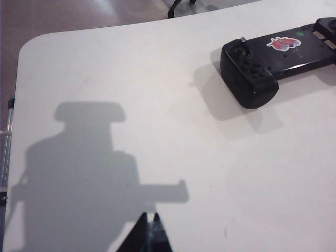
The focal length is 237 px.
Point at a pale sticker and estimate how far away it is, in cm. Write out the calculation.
Position in the image: (282, 43)
Endpoints: (268, 43), (300, 45)
Apparent span = √((300 - 268)² + (45 - 43)²) = 32 px
Actual span ≈ 4.6 cm
Distance = focal length · actual span / apparent span = 237 · 4.6 / 32 = 34.1 cm
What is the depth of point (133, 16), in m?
1.732
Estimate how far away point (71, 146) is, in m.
0.300
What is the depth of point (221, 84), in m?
0.355
